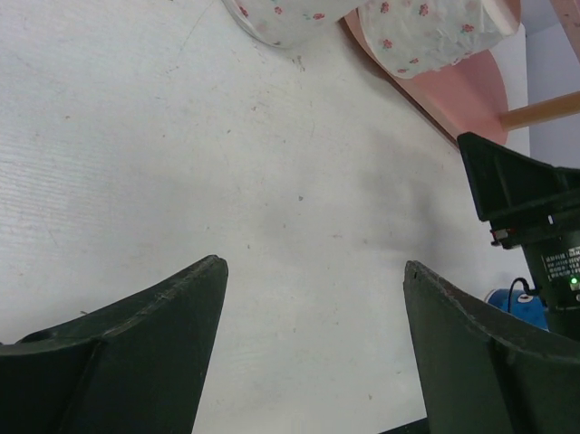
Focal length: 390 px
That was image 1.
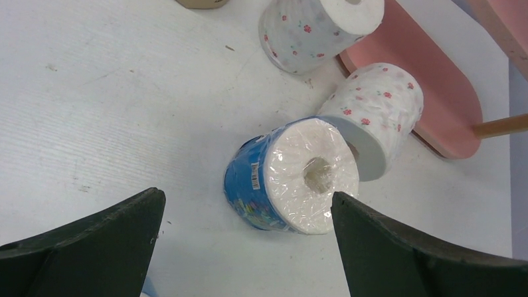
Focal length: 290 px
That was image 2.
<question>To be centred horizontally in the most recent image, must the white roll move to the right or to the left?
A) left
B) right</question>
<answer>A</answer>
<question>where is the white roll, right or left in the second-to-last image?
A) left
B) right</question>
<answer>B</answer>
